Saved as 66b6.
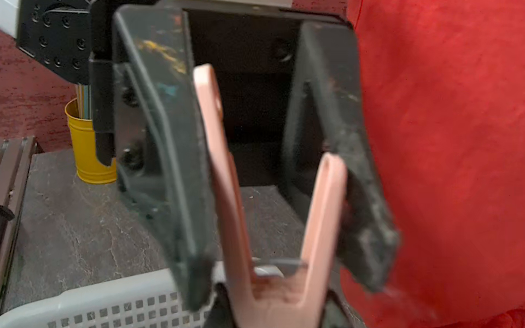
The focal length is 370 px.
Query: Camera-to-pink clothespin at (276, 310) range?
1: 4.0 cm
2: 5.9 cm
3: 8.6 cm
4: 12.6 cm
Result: 3
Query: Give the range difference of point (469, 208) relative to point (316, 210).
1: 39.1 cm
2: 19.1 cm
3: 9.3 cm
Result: 2
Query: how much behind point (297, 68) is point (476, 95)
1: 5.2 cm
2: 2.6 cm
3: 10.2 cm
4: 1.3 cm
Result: 3
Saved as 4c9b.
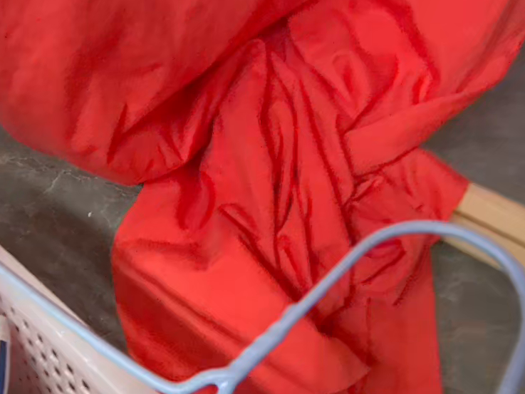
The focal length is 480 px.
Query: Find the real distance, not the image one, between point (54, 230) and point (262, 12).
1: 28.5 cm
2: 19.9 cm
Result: 2
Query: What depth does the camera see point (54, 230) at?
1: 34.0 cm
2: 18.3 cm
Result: 1
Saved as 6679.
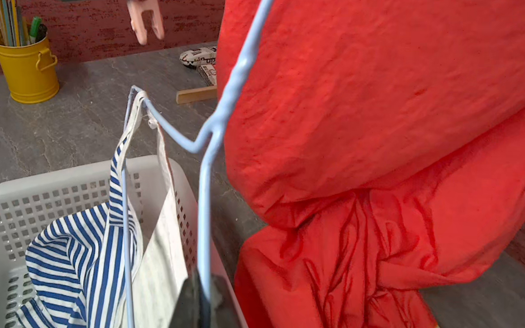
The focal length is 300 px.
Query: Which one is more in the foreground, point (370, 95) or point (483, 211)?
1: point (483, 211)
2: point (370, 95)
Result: 2
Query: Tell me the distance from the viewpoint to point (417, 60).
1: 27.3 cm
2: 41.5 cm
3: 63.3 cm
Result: 1
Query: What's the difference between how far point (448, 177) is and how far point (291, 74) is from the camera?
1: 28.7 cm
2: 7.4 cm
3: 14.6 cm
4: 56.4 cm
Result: 3
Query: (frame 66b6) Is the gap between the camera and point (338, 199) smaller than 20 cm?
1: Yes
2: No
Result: 1
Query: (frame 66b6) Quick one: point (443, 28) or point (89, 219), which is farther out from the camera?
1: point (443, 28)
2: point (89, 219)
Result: 2
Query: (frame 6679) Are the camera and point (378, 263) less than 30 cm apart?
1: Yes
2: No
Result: 2
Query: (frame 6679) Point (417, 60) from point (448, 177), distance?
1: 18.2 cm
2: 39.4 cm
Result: 1
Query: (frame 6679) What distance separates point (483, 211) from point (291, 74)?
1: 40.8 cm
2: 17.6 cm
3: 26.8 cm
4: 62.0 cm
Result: 3
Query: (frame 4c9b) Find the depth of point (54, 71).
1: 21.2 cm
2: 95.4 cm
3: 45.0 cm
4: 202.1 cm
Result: 1
